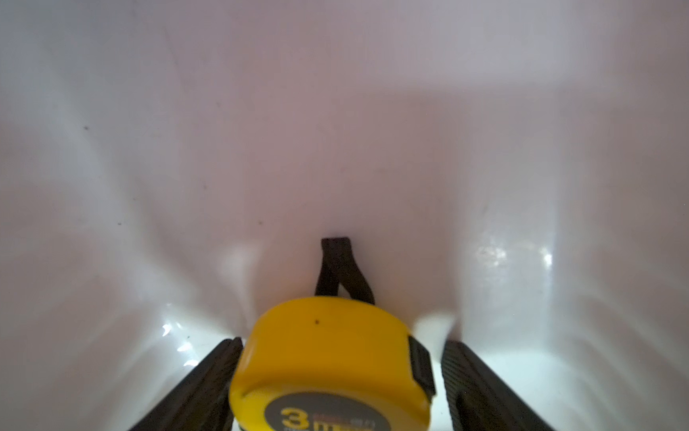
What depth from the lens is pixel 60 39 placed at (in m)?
0.063

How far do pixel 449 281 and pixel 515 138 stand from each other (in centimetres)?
4.3

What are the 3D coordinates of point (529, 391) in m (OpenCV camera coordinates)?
(0.071, 0.063, 0.103)

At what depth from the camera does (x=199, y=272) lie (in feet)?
0.303

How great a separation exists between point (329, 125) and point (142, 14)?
0.156 ft

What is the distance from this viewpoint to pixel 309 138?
0.069 m

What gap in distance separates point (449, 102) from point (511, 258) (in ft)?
0.156

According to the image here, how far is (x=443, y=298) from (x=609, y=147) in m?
0.057

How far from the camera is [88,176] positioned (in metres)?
0.078

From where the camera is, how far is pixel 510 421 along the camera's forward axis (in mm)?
67

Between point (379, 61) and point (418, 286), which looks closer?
point (379, 61)

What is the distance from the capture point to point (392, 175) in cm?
7.1

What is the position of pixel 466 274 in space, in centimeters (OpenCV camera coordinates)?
(3.8, 1.7, 8.3)

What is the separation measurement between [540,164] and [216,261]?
0.322 ft

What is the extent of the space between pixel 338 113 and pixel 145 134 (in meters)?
0.053

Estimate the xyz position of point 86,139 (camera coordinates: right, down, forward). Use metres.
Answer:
(-0.071, -0.020, 0.073)

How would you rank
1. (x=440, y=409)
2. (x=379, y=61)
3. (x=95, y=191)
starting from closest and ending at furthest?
1. (x=379, y=61)
2. (x=95, y=191)
3. (x=440, y=409)

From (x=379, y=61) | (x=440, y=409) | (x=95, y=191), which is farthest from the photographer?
(x=440, y=409)

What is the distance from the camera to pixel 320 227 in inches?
3.15

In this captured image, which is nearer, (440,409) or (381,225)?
(381,225)

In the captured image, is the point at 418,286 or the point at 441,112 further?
the point at 418,286

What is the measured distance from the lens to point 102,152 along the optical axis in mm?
75

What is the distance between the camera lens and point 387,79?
0.201 ft
